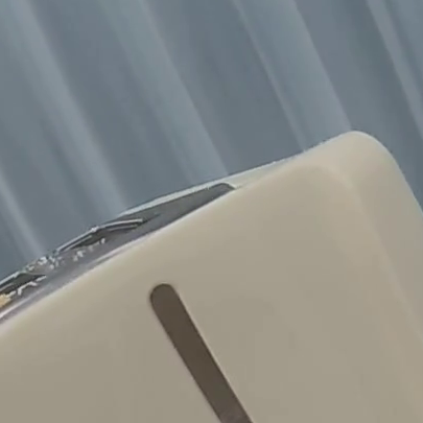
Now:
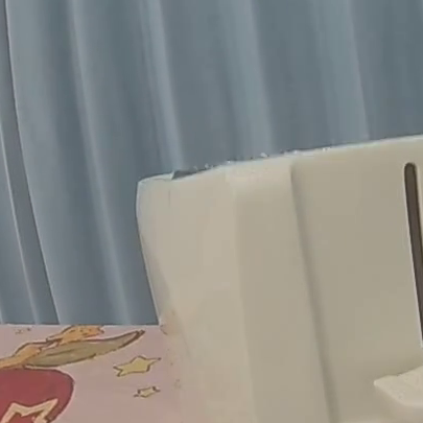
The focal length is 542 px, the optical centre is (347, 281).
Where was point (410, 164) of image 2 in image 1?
[171, 288]
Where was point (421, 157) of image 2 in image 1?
[180, 270]
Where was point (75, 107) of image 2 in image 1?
out of view
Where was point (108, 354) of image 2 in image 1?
out of view
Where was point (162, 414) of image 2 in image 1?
out of view
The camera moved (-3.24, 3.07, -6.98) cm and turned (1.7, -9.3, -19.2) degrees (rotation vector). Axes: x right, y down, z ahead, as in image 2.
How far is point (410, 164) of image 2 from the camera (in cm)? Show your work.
Same point in image 1: (171, 288)
Lens distortion: too large to triangulate
Depth by eye ≈ 15.4 cm
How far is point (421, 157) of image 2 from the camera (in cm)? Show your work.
Same point in image 1: (180, 270)
Lens distortion: small
Corrected for the turn = (180, 270) rotated by (-1.7, 9.3, 19.2) degrees = (281, 248)
Shift in x = 281 - 421 = -140 px
Pixels from centre = 281 - 347 = -66 px
Depth = (focal length · move right - pixels from centre · move ahead) / shift = (542 · (-3.24) - (-66) · (-6.98)) / (-140) = (-1756.08 - 460.68) / (-140) = -2216.76 / (-140) = 15.8 cm
